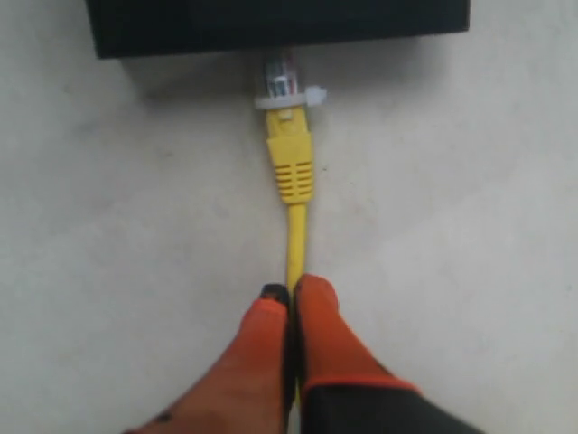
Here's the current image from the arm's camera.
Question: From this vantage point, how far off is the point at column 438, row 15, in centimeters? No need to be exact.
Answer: 10 cm

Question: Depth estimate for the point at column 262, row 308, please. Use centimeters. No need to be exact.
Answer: 10 cm

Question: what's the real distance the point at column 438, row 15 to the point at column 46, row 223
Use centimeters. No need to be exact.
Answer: 11 cm

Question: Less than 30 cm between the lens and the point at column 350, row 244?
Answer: yes

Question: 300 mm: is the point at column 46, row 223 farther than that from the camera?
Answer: no

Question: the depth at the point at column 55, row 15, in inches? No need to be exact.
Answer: 4 in

